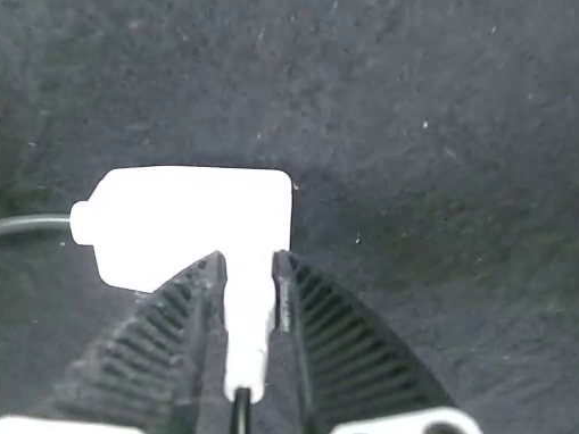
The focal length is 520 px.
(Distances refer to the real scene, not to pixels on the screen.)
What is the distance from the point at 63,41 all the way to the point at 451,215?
11.2 centimetres

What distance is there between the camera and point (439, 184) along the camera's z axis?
14.2 centimetres

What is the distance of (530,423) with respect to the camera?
183 millimetres

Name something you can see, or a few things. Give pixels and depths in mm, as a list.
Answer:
- white block (187, 220): 137 mm
- white plug (247, 333): 119 mm

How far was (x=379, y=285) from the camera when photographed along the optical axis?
0.16 metres

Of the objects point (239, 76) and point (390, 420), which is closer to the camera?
point (390, 420)

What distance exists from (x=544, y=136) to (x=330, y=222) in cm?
6.0

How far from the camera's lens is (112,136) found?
137mm

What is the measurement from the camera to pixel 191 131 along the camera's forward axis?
0.447 ft

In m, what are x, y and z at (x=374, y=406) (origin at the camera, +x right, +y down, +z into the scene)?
(0.014, 0.031, 0.085)

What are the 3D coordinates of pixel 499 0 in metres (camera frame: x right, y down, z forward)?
(0.049, -0.050, 0.120)

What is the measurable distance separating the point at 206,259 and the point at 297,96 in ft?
0.16

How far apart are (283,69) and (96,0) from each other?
4.8 centimetres

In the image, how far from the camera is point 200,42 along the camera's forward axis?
0.411 feet

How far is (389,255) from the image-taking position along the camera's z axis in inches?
6.02

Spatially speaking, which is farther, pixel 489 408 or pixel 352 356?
pixel 489 408

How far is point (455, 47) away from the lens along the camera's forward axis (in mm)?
125

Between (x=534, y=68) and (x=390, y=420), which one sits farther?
(x=534, y=68)
